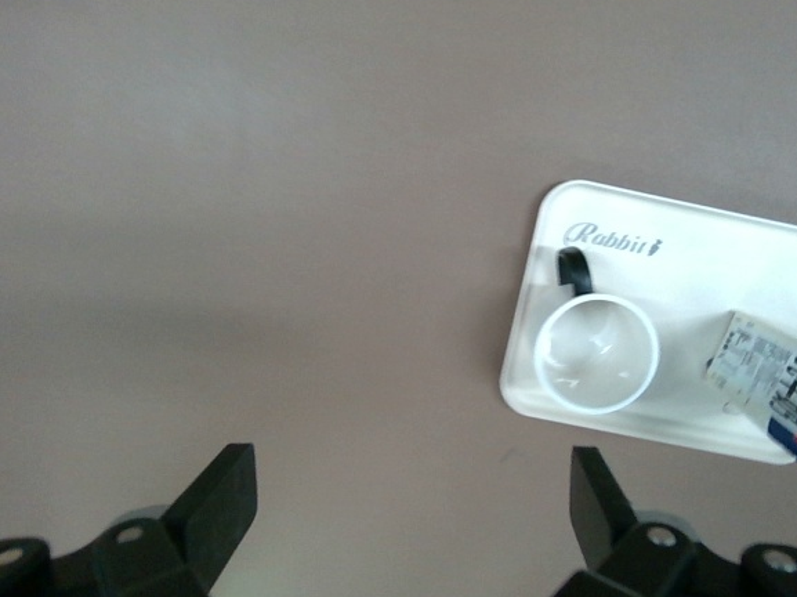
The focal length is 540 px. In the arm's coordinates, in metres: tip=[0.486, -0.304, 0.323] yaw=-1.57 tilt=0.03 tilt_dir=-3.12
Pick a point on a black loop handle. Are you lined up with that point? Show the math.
Black loop handle: at (572, 260)
Where the gripper would land: (435, 297)
Gap right in the image ~ 0.109 m
Gap up in the image ~ 0.039 m
Image right, in the arm's axes = (cos(yaw), sin(yaw)) = (cos(-1.57), sin(-1.57)) = (0.001, -1.000)
Image up, in the arm's axes = (-sin(yaw), cos(yaw)) = (1.000, 0.001)
Move = gap right * image right + gap up * image up = 0.109 * (0.001, -1.000) + 0.039 * (1.000, 0.001) = (0.039, -0.109) m
Goal = tip + move = (0.486, -0.304) + (0.039, -0.109) = (0.525, -0.413) m
Length of the move = sqrt(0.039**2 + (-0.109)**2) = 0.116 m
Lined up (within 0.02 m)? 0.116 >= 0.02, so no
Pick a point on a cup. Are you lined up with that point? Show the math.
Cup: at (597, 348)
Where the gripper would land: (435, 297)
Gap right in the image ~ 0.149 m
Gap up in the image ~ -0.050 m
Image right, in the arm's axes = (cos(yaw), sin(yaw)) = (cos(-1.57), sin(-1.57)) = (0.001, -1.000)
Image up, in the arm's axes = (-sin(yaw), cos(yaw)) = (1.000, 0.001)
Move = gap right * image right + gap up * image up = 0.149 * (0.001, -1.000) + (-0.050) * (1.000, 0.001) = (-0.050, -0.149) m
Goal = tip + move = (0.486, -0.304) + (-0.050, -0.149) = (0.436, -0.453) m
Length of the move = sqrt((-0.050)**2 + (-0.149)**2) = 0.157 m
Lined up (within 0.02 m)? 0.157 >= 0.02, so no
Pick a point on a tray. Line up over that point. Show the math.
Tray: at (695, 263)
Where the gripper would land: (435, 297)
Gap right in the image ~ 0.238 m
Gap up in the image ~ 0.028 m
Image right, in the arm's axes = (cos(yaw), sin(yaw)) = (cos(-1.57), sin(-1.57)) = (0.001, -1.000)
Image up, in the arm's axes = (-sin(yaw), cos(yaw)) = (1.000, 0.001)
Move = gap right * image right + gap up * image up = 0.238 * (0.001, -1.000) + 0.028 * (1.000, 0.001) = (0.028, -0.238) m
Goal = tip + move = (0.486, -0.304) + (0.028, -0.238) = (0.514, -0.542) m
Length of the move = sqrt(0.028**2 + (-0.238)**2) = 0.240 m
Lined up already (within 0.02 m)? 0.240 >= 0.02, so no
